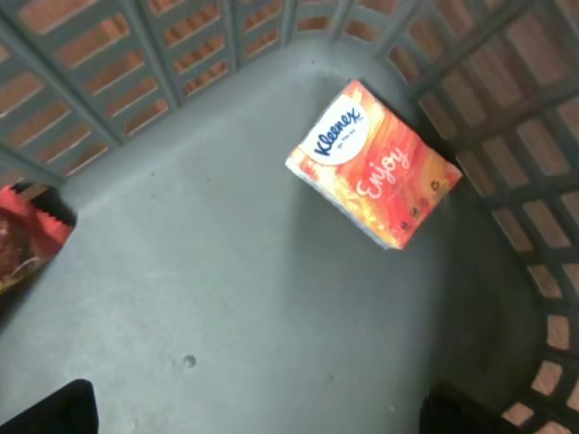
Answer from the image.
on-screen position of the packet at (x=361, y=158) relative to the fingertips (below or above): above
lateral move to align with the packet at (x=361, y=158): right: 5.1 cm
